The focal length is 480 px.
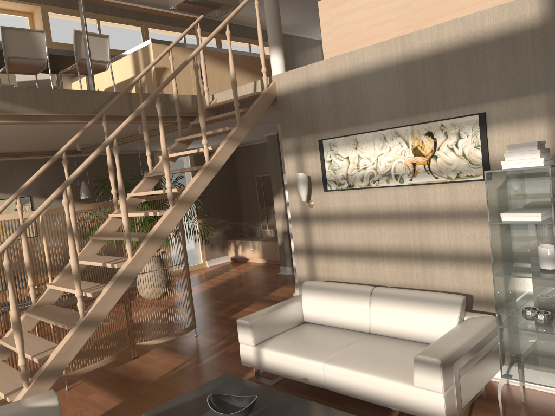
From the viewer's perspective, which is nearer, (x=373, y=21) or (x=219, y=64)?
(x=373, y=21)

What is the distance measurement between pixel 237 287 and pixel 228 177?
3.25 meters

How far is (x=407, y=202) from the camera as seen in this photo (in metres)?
3.97

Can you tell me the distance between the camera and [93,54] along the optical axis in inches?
211

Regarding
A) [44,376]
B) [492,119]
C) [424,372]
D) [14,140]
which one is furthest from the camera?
[14,140]

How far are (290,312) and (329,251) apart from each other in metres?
0.77

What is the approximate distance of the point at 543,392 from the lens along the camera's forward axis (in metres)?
3.35

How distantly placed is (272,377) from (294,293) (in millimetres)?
2697

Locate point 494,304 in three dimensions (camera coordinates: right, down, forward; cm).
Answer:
(161, 72, 358)

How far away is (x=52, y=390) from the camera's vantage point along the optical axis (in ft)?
9.52

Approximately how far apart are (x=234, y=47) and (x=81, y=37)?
560 centimetres

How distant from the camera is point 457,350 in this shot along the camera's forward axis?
2878mm

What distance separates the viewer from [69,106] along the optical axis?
4384 mm

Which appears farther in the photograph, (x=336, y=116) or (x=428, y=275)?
(x=336, y=116)

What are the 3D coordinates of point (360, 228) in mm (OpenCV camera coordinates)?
(744, 183, 4324)

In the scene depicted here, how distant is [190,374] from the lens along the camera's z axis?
14.4 ft

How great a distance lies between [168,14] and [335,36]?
1970 mm

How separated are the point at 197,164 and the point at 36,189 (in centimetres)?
313

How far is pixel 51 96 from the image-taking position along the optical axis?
4.27 meters

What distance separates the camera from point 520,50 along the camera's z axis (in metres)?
3.24

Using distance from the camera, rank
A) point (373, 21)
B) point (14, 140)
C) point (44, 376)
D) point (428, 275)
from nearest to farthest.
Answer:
point (44, 376), point (428, 275), point (373, 21), point (14, 140)

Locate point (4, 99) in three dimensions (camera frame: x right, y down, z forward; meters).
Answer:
(-2.28, -0.90, 4.00)
